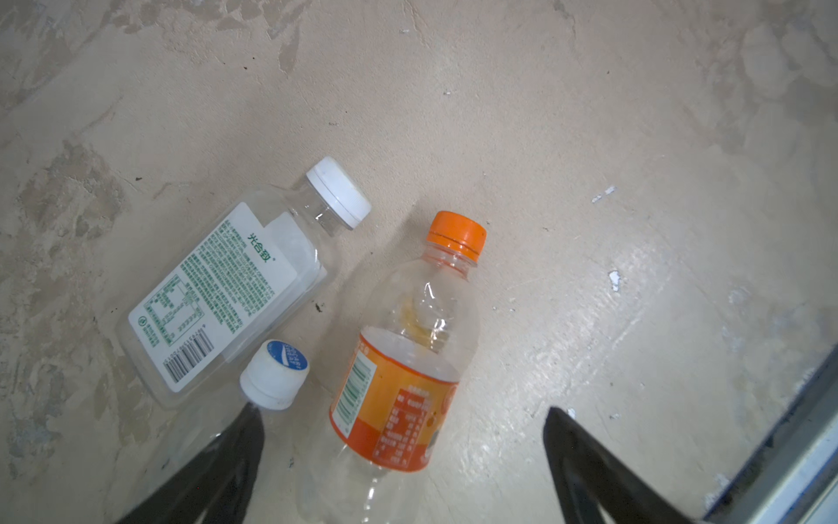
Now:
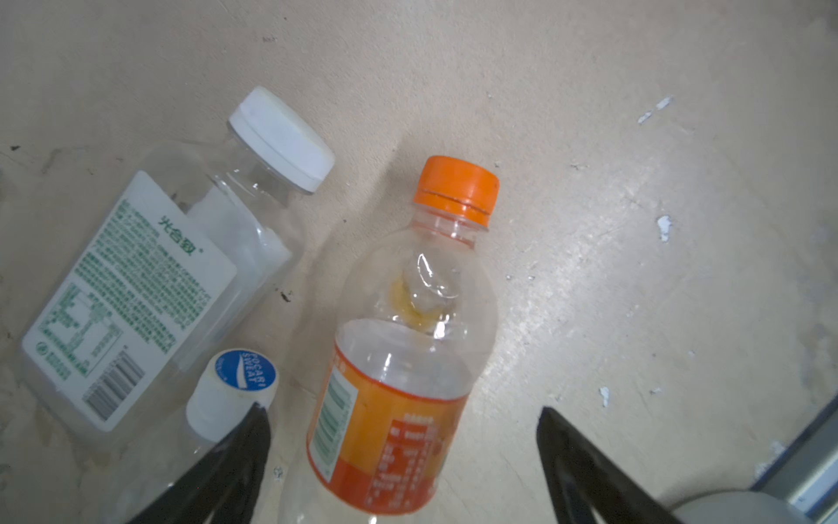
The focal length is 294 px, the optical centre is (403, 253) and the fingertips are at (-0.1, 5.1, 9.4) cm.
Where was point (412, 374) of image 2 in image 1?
[416, 360]
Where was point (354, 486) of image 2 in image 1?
[366, 440]
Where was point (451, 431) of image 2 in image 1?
[442, 411]
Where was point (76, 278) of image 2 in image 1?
[180, 271]
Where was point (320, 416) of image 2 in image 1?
[343, 390]
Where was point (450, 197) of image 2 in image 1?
[451, 238]
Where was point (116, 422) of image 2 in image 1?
[185, 384]
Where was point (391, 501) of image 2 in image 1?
[392, 457]
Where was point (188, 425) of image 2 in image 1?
[240, 390]
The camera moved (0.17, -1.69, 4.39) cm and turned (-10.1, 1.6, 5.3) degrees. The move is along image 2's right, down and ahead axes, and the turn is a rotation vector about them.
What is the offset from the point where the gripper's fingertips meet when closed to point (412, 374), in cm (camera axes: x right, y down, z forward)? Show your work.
Match in image 1: (416, 360)
Lens distortion: small
Corrected for the turn = (416, 360) rotated by (10.1, -1.6, -5.3) degrees = (414, 303)
Shift in y = 303 − 374 = -71 px
Pixels from centre = 303 − 253 = 50 px
Depth = (focal length × move down − pixels from centre × move ahead) ÷ shift = (294 × (-1.69) − 50 × 4.39) ÷ (-71) = (-496.86 − 219.5) ÷ (-71) = -716.36 ÷ (-71) = 10.1 cm
Right of the camera ≈ 0.3 cm
Down from the camera ≈ 3.9 cm
From the fingertips = (right, down, depth) − fingertips = (0.3, 3.9, 10.1) − (-0.1, 5.1, 9.4) = (0.4, -1.2, 0.7) cm
Between the fingers? maybe
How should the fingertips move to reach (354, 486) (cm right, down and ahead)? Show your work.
Match in image 1: (366, 440)
Lens distortion: small
Corrected for the turn = (366, 440) rotated by (10.1, -1.6, -5.3) degrees = (375, 377)
Shift in y = 377 − 486 = -109 px
Pixels from centre = 377 − 253 = 124 px
Depth = (focal length × move down − pixels from centre × move ahead) ÷ shift = (294 × (-1.69) − 124 × 4.39) ÷ (-109) = (-496.86 − 544.36) ÷ (-109) = -1041.22 ÷ (-109) = 9.6 cm
Right of the camera ≈ -1.6 cm
Down from the camera ≈ 7.1 cm
From the fingertips = (right, down, depth) − fingertips = (-1.6, 7.1, 9.6) − (-0.1, 5.1, 9.4) = (-1.5, 2.0, 0.2) cm
Between the fingers? no
